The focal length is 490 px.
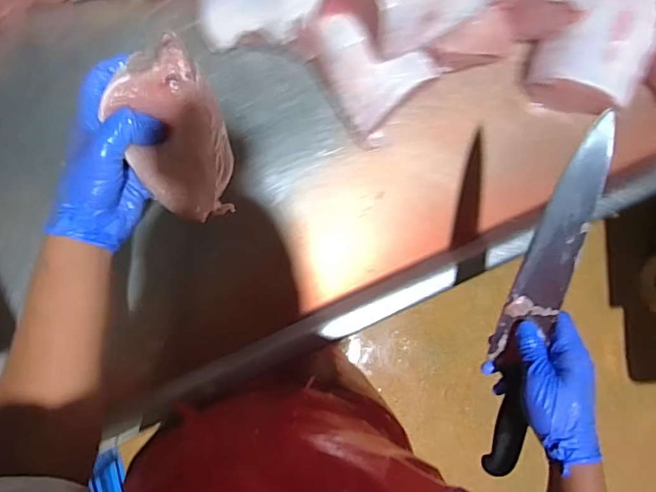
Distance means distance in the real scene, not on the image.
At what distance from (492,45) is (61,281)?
538 mm

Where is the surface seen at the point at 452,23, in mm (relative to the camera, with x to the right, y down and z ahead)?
(135, -242, 595)

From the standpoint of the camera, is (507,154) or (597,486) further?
(507,154)

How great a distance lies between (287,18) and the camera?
23.34 inches

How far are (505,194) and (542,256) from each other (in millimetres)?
173

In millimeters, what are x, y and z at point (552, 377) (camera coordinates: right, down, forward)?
(202, 121, 452)

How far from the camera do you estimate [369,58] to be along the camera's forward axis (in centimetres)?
60.1

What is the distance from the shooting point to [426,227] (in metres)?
0.636

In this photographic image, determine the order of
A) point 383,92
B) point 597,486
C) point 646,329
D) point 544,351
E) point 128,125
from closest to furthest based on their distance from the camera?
point 128,125, point 597,486, point 544,351, point 383,92, point 646,329

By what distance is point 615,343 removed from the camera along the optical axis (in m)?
1.558

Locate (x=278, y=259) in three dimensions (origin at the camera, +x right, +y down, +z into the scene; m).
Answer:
(-0.065, 0.020, 0.637)

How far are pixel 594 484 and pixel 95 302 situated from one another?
0.447m

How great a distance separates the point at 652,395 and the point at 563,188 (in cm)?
142.8

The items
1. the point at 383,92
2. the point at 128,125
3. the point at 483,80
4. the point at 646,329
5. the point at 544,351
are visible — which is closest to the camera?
the point at 128,125

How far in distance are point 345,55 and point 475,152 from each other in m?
0.201

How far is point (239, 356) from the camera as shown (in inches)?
23.16

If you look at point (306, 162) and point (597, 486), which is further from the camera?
point (306, 162)

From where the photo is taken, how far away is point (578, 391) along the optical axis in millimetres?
447

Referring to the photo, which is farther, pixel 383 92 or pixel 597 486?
pixel 383 92

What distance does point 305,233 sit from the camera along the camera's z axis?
640 mm

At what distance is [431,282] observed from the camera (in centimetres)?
62.4

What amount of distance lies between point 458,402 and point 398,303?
93.0 centimetres

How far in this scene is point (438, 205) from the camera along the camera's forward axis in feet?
2.102
